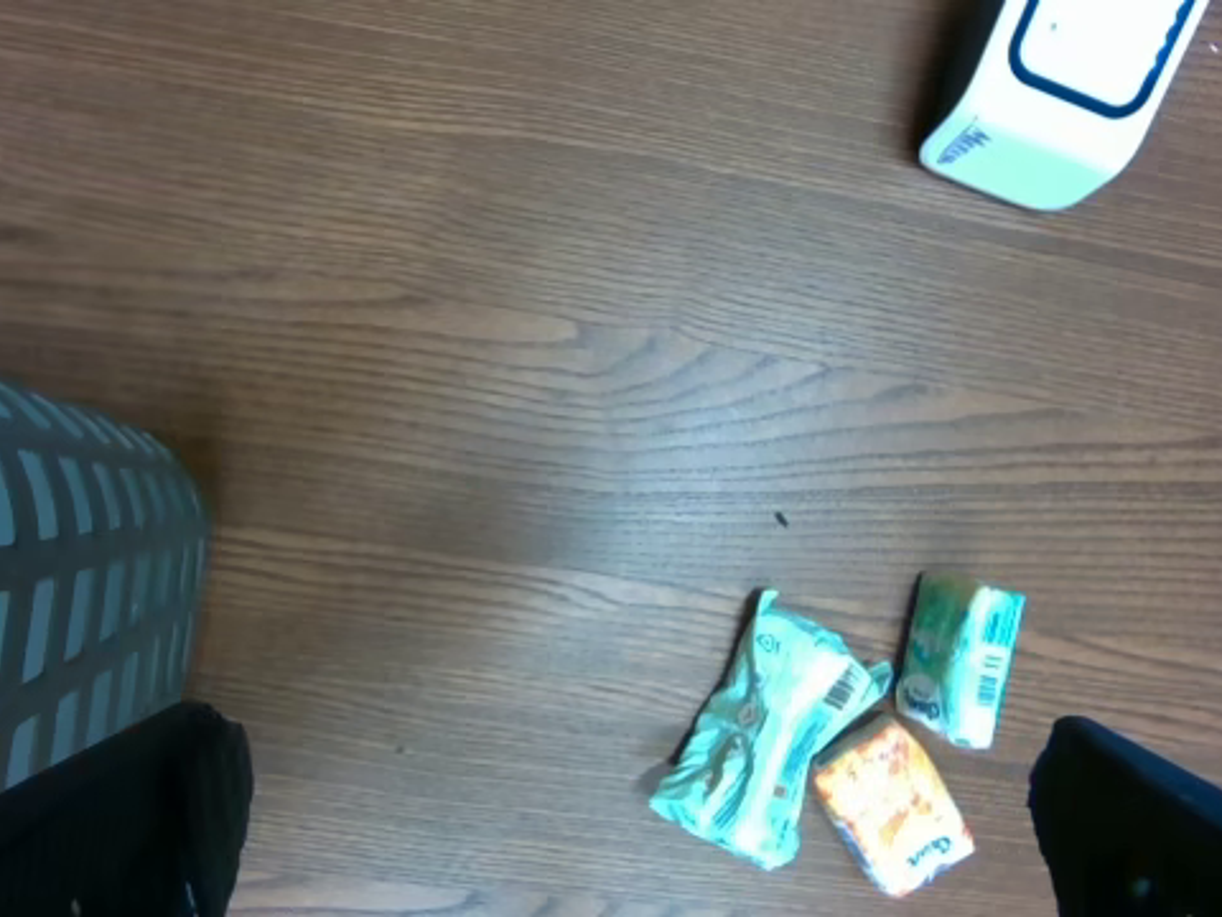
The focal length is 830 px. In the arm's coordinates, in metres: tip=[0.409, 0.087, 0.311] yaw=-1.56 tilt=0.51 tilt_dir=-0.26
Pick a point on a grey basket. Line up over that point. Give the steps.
Grey basket: at (44, 632)
Going straight down, the gripper lands at: (535, 548)
Gap right in the picture ≈ -0.133 m
Gap up in the picture ≈ -0.010 m
Picture right, in the arm's axes = (cos(yaw), sin(yaw)) = (cos(-1.56), sin(-1.56)) = (0.011, -1.000)
Picture up, in the arm's axes = (-sin(yaw), cos(yaw)) = (1.000, 0.011)
Move = gap right · picture right + gap up · picture up = -0.133 · (0.011, -1.000) + (-0.010) · (1.000, 0.011) = (-0.011, 0.133) m
Target = tip + move = (0.409, 0.087) + (-0.011, 0.133) = (0.398, 0.220) m
Distance to move = √((-0.011)² + 0.133²) = 0.133 m
Lined up before moving (within 0.02 m)? 0.133 ≥ 0.02, so no
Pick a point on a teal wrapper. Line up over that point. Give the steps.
Teal wrapper: at (795, 691)
Going straight down, the gripper lands at: (535, 548)
Gap right in the picture ≈ 0.123 m
Gap up in the picture ≈ -0.066 m
Picture right, in the arm's axes = (cos(yaw), sin(yaw)) = (cos(-1.56), sin(-1.56)) = (0.011, -1.000)
Picture up, in the arm's axes = (-sin(yaw), cos(yaw)) = (1.000, 0.011)
Move = gap right · picture right + gap up · picture up = 0.123 · (0.011, -1.000) + (-0.066) · (1.000, 0.011) = (-0.065, -0.124) m
Target = tip + move = (0.409, 0.087) + (-0.065, -0.124) = (0.344, -0.037) m
Distance to move = √((-0.065)² + (-0.124)²) = 0.140 m
Lined up before moving (within 0.02 m)? 0.140 ≥ 0.02, so no
